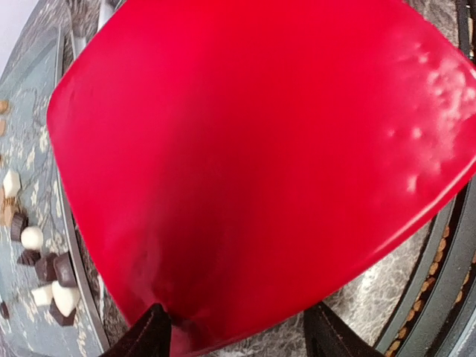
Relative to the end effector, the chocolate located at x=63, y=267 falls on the left.
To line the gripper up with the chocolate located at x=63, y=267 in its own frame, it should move 6 in left and 2 in down.
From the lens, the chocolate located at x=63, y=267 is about 7 in away.
